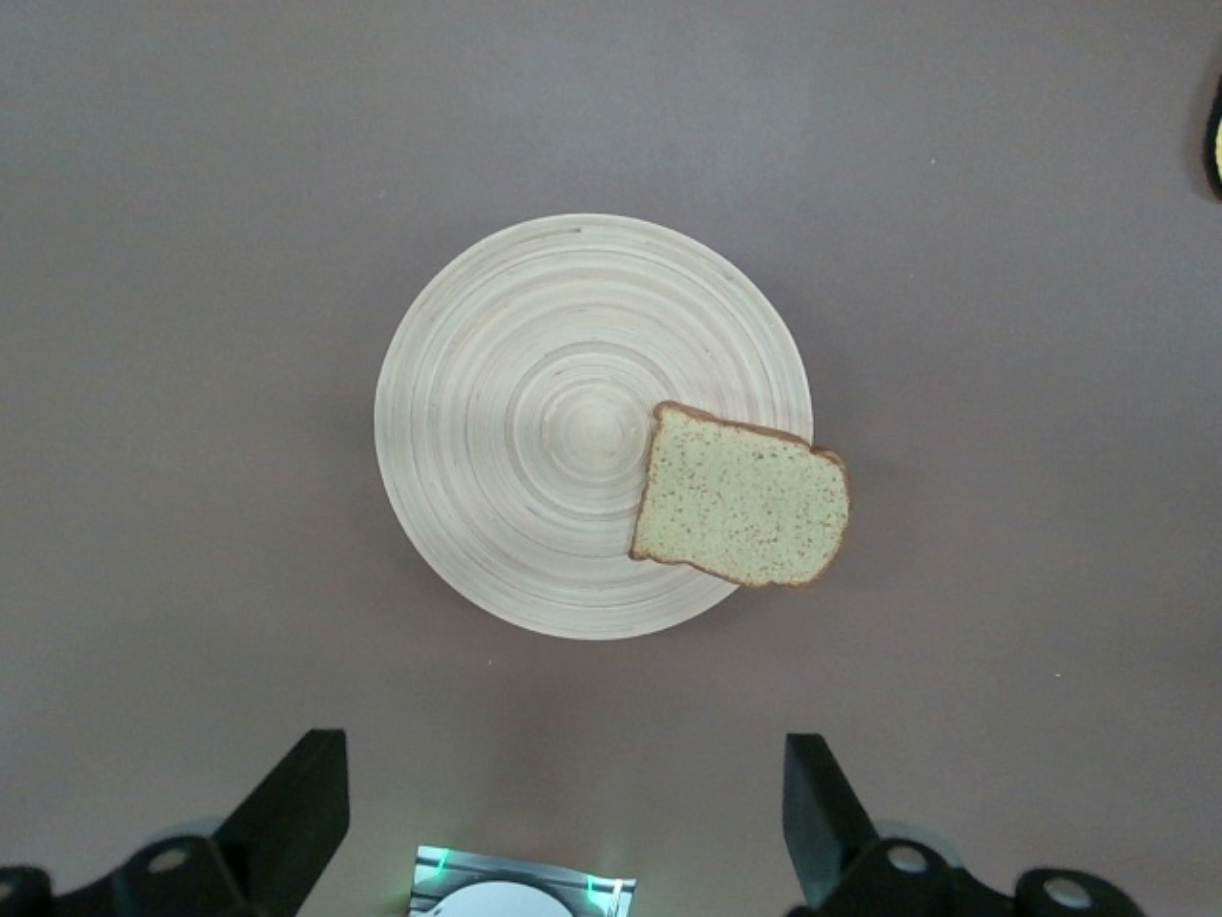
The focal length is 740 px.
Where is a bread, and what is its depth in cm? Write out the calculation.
Position in the image: (743, 520)
Opposite edges: (646, 478), (844, 529)
Apparent span = sqrt((844 - 646)^2 + (529 - 478)^2) = 204 px
Real span: about 13.9 cm
Distance from the camera = focal length * real span / apparent span = 740 * 13.9 / 204 = 50.4 cm
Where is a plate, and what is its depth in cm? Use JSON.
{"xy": [526, 419], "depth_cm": 53.6}
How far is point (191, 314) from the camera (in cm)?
52.6
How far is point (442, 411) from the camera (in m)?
0.523
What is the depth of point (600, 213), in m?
0.508
